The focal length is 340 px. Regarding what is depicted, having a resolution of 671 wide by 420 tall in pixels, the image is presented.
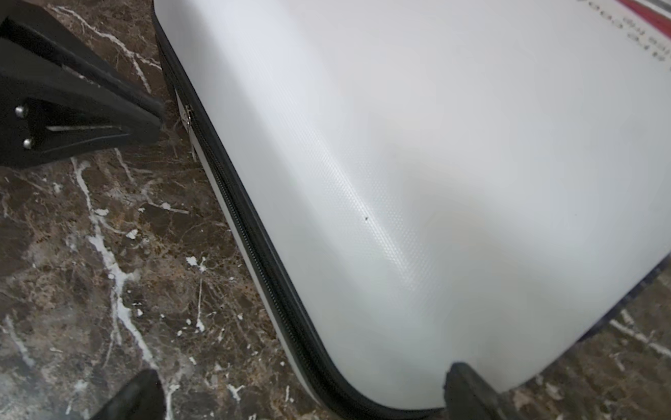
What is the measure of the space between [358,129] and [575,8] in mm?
178

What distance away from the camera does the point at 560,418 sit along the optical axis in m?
0.33

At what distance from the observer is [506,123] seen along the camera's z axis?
0.508 ft

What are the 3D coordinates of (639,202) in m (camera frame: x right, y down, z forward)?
(0.124, -0.004, 0.153)

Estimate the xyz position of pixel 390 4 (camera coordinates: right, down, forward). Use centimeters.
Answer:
(2.8, -10.2, 17.9)

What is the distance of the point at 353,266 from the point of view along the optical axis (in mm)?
139

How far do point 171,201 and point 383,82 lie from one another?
0.888 ft

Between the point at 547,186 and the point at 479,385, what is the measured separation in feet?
0.29

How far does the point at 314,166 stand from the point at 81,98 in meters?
0.12

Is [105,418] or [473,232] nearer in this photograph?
[105,418]

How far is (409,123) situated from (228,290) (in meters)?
0.23

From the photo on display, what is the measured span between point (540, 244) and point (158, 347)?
0.913 feet

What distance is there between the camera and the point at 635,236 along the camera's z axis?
0.15 m

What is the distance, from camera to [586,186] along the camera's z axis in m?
0.15

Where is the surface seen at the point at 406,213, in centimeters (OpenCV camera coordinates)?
(2.6, 0.1, 13.4)

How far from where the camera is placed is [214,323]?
295 mm

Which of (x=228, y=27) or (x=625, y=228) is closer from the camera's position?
(x=625, y=228)

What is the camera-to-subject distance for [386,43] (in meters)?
0.16

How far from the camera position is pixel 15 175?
0.31 meters

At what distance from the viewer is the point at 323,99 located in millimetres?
145

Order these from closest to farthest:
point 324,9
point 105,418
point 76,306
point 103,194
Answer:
point 105,418
point 324,9
point 76,306
point 103,194

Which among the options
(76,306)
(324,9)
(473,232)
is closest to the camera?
(473,232)

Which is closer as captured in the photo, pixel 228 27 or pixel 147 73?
pixel 228 27
